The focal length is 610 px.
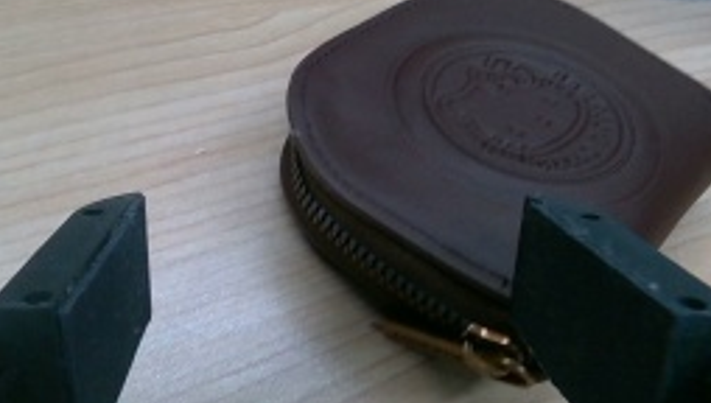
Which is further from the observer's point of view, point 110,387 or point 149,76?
point 149,76

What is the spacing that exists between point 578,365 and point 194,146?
0.112m

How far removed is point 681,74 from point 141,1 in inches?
6.34

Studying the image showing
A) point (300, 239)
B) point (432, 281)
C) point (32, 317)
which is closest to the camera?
point (32, 317)

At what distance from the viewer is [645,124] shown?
0.152m

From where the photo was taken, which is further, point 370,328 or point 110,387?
point 370,328

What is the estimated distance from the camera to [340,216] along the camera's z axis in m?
0.131

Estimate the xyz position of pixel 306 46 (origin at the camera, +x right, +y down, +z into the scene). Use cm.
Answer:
(-1.6, -5.0, 19.5)

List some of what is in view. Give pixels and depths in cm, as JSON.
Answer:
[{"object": "brown zipped leather pouch", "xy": [508, 130], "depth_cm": 14.2}]

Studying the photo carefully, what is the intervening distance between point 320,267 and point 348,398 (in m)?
0.032

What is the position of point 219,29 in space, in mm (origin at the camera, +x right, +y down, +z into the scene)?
(-44, -56, 193)

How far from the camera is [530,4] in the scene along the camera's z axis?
6.94 inches

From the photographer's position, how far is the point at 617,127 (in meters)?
0.149

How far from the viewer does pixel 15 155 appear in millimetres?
149

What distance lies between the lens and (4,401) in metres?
0.065

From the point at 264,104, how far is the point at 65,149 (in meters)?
0.057

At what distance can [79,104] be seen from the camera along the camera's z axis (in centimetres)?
16.3

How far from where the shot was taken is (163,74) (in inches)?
6.94
